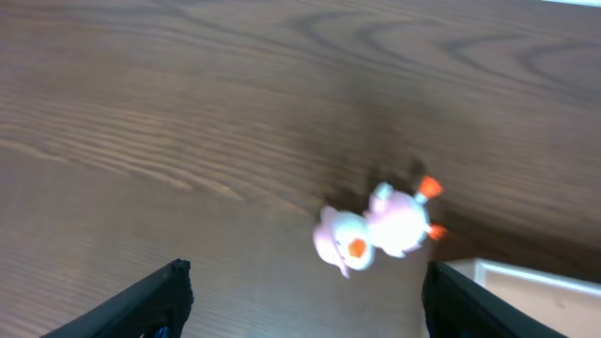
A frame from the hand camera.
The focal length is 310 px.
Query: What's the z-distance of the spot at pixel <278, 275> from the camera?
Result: around 307 mm
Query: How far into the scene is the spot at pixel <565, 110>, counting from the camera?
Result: around 350 mm
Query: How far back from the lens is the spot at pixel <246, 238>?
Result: around 320 mm
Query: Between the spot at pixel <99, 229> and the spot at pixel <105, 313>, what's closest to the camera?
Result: the spot at pixel <105, 313>
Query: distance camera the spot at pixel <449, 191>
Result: around 326 mm
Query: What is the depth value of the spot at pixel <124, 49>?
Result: around 413 mm
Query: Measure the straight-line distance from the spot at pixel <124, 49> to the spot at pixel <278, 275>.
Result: around 365 mm
